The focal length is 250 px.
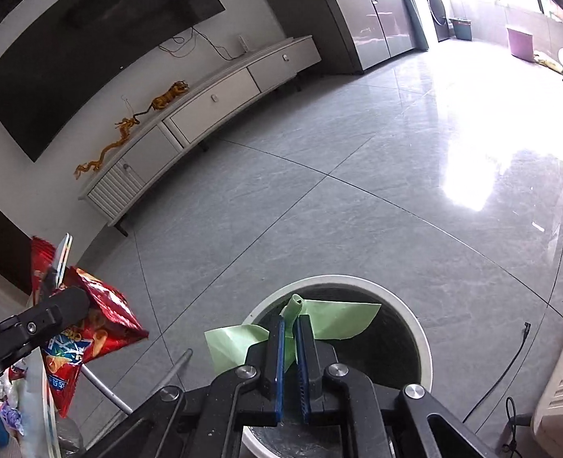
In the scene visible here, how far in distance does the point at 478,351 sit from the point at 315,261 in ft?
1.56

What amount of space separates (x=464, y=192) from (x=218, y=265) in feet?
2.73

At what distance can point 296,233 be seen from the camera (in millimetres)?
757

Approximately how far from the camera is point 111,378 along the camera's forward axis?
2.261 feet

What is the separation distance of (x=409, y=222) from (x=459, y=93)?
40.58 inches

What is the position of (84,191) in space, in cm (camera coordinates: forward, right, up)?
(106.8, -110.7, 25.3)

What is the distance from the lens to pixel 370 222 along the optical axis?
0.68 m

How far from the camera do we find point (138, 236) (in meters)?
1.24

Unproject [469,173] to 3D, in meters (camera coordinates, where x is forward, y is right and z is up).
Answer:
(0.634, 0.612, 0.207)

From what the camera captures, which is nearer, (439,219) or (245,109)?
(439,219)

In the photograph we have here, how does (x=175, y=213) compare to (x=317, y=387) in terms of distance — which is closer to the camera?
(x=317, y=387)

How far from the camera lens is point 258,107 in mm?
1666

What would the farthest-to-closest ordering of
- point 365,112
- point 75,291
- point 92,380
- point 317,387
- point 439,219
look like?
point 365,112, point 439,219, point 92,380, point 75,291, point 317,387

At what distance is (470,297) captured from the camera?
1.403ft

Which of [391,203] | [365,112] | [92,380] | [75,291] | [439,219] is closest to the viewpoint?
[75,291]

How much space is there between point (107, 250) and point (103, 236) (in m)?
0.15

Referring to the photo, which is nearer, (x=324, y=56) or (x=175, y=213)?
(x=175, y=213)

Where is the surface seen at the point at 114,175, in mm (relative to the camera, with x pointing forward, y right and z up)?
(1153, -935, 332)

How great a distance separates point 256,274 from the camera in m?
0.72

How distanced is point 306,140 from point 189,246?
69.7 cm

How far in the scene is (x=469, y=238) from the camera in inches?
20.22

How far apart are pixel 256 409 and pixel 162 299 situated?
912 mm

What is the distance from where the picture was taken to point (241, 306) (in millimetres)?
670
